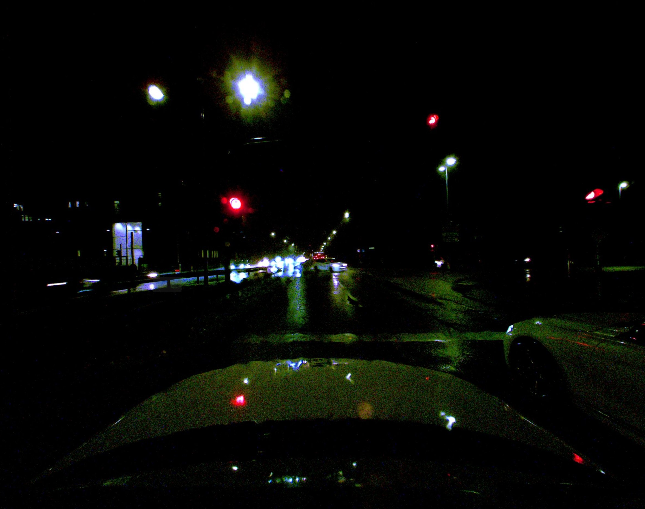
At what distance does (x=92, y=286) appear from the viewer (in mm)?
9344

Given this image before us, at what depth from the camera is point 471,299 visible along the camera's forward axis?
9.25 metres

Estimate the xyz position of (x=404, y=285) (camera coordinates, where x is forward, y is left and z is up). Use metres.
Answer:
(13.96, -4.28, -1.59)

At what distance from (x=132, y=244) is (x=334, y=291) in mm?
26319

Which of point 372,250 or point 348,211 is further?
point 348,211

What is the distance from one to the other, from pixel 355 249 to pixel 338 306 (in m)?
45.2

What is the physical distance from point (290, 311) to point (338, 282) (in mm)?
8801

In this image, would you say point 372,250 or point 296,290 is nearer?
point 296,290

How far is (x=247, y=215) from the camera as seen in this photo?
8878mm

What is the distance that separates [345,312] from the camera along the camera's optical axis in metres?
7.49

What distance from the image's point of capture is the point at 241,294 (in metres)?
9.55

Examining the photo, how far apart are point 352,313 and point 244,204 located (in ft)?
16.2

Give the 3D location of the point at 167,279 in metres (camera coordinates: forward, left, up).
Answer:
(13.19, 7.82, -1.25)

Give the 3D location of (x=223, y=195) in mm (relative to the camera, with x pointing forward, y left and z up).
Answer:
(8765, 3303, 1930)

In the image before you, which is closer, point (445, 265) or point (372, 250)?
point (445, 265)

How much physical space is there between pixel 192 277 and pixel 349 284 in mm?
8834

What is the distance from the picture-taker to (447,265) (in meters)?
31.6

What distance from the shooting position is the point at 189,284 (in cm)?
1413

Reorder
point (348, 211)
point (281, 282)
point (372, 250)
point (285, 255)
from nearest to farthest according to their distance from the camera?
point (281, 282), point (285, 255), point (372, 250), point (348, 211)

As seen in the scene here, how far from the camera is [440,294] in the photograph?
10524 millimetres

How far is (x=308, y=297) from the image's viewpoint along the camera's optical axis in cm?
1061

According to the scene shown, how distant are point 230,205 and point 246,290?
3.57 metres

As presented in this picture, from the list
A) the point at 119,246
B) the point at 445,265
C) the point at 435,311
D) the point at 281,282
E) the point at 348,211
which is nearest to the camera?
the point at 435,311
